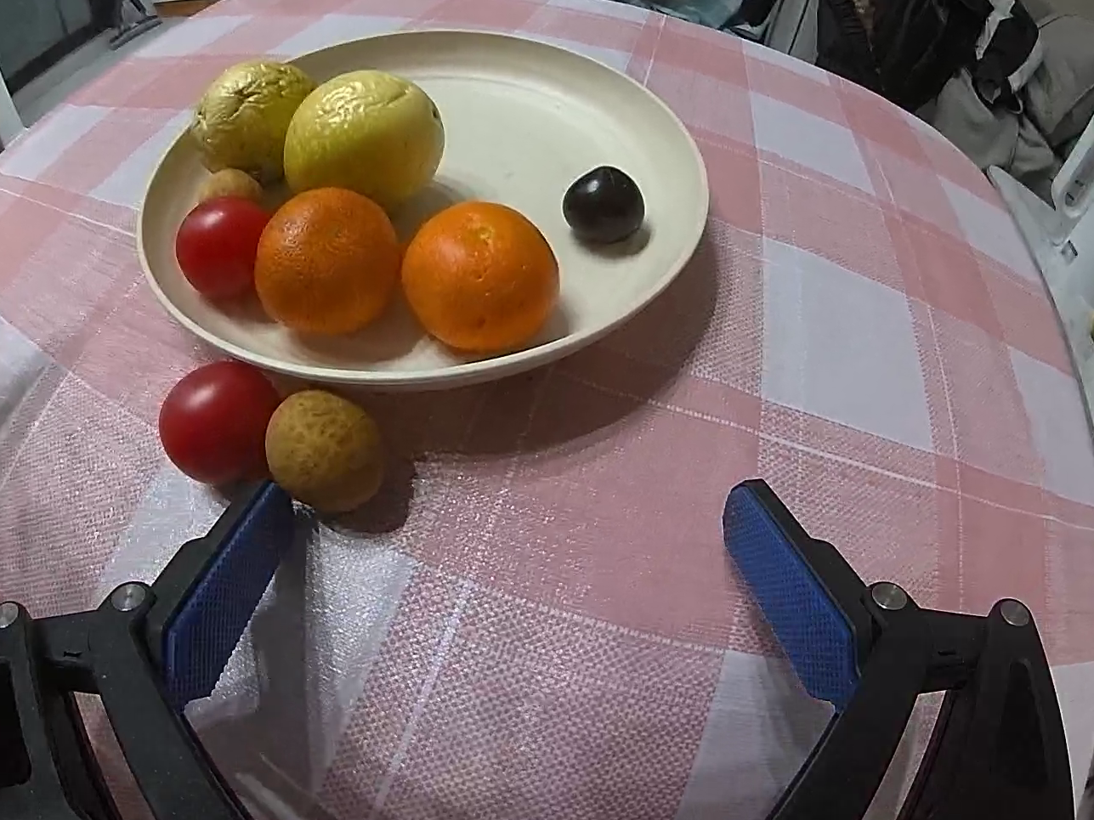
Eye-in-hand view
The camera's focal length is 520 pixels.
Is the width of the dark plum seen at [603, 203] above 4.2 cm? Answer yes or no. Answer: no
When you look at this picture and think about how far things are from the camera, which would you say is nearer, the cream plate seen at [655, 127] or the loose red tomato seen at [218, 421]? Answer: the loose red tomato
Which sits further from the lens, the dark plum seen at [603, 203] or the brown longan seen at [326, 449]? Answer: the dark plum
how far between the brown longan seen at [326, 449] and the worktop seen at [867, 348] Answer: about 17.7 cm
What's the depth to the worktop seen at [867, 348]? Answer: about 15.7 cm
